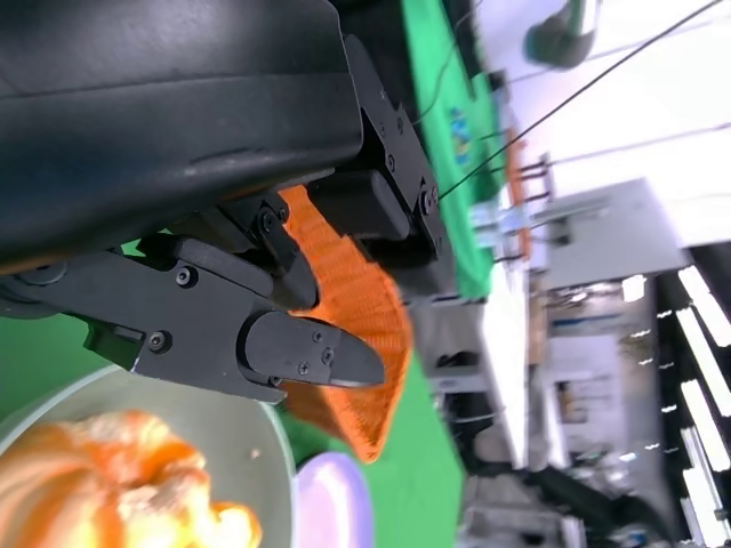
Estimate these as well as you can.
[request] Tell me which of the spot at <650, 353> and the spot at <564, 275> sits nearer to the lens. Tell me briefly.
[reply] Closer: the spot at <564, 275>
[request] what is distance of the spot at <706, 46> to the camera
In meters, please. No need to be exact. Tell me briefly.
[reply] 1.7m, roughly.
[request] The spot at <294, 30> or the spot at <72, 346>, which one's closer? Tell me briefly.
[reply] The spot at <294, 30>, by the look of it.
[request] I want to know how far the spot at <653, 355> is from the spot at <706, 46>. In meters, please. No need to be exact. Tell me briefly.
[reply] The distance is about 4.4m.
